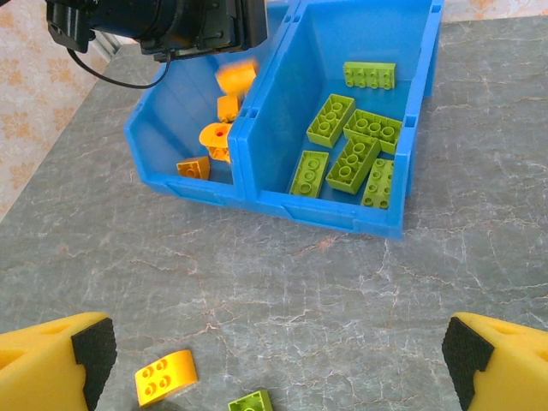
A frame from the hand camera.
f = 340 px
The curved orange brick seen at x=164, y=377 lies to the gripper's left.
Looking down the gripper's axis, the fingertips are behind the curved orange brick seen at x=164, y=377 by 5.8 inches.
In the camera picture, the jaws need to travel toward the curved orange brick seen at x=164, y=377 by going down.
